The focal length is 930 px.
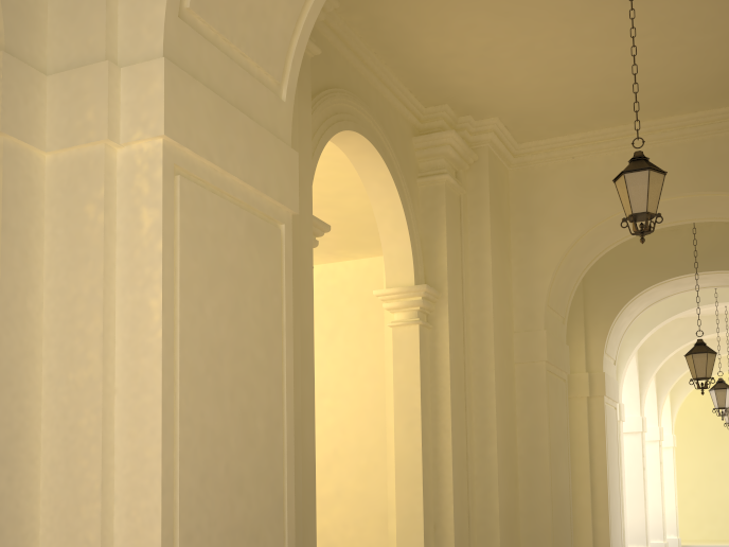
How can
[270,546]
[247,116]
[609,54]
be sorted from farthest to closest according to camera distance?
[609,54], [247,116], [270,546]

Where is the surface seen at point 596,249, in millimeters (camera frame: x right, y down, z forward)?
(3359, -335, 13635)

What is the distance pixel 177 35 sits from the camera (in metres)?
5.33

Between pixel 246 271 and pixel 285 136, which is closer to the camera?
pixel 246 271

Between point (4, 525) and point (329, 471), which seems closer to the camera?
point (4, 525)

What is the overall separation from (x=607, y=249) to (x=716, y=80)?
318 cm

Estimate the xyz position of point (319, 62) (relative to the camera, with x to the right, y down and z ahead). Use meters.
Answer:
(-0.44, -2.06, 9.67)

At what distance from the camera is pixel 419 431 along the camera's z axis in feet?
35.6

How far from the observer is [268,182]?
600 centimetres

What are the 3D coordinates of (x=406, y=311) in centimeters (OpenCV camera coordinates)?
(51, 46, 1129)

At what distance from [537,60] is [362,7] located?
7.46ft

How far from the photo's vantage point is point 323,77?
9.72m

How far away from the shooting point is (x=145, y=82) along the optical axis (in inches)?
203

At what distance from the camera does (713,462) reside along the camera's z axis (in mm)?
35871

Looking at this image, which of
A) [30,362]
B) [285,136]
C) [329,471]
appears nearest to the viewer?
[30,362]

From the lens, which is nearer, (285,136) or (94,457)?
(94,457)

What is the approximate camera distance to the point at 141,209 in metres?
5.04

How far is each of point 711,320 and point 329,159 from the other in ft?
48.6

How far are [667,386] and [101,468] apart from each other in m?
26.2

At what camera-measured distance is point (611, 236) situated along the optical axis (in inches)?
533

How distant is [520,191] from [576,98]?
5.87 feet

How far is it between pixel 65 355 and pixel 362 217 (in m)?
11.9

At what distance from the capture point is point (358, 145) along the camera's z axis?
10.5 m
